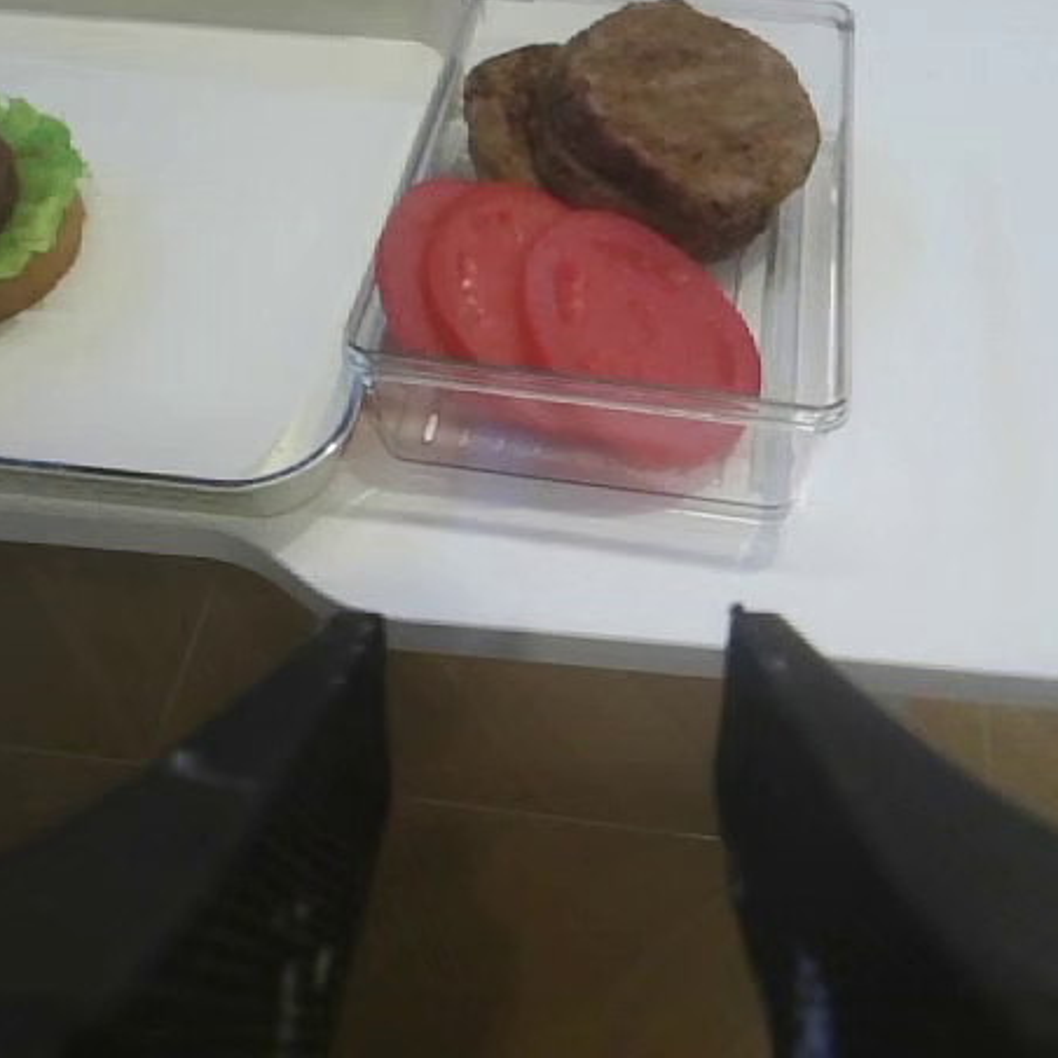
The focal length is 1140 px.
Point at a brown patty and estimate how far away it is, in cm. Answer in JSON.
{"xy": [670, 99], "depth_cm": 37.2}
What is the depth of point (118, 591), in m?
1.28
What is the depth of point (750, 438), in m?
0.34
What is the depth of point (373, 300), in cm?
31.5
